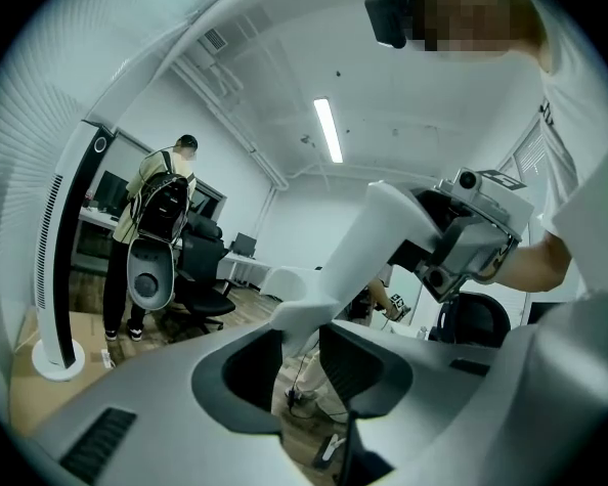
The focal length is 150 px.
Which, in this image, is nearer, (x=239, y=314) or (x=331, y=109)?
(x=331, y=109)

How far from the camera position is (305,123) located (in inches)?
105.85

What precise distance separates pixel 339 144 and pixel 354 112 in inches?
32.91

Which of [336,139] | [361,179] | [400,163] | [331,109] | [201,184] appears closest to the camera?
[331,109]

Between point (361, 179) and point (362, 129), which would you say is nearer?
point (362, 129)

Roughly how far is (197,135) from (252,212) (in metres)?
2.10

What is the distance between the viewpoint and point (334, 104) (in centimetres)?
217.7

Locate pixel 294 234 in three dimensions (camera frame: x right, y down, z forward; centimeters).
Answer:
(-24.9, -21.0, 393.7)

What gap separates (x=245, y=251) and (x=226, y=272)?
677mm

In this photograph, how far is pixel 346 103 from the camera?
6.854 feet

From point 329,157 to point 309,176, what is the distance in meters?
0.93

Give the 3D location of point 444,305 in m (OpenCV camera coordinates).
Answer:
(0.474, 0.211, 0.391)

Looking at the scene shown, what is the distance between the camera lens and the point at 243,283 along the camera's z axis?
13.022ft

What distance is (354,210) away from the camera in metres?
3.54

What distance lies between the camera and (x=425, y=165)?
101.26 inches

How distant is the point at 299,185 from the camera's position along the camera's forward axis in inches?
168.25

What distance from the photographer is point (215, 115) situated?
77.74 inches

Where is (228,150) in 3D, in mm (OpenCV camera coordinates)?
(-1508, -1848, 2670)

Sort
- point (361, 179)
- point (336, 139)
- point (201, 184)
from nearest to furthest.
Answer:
point (336, 139)
point (201, 184)
point (361, 179)

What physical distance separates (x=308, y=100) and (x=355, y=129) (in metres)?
1.04

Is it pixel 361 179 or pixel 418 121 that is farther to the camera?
pixel 361 179

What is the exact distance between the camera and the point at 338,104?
2154mm

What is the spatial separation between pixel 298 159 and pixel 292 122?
113.5 centimetres
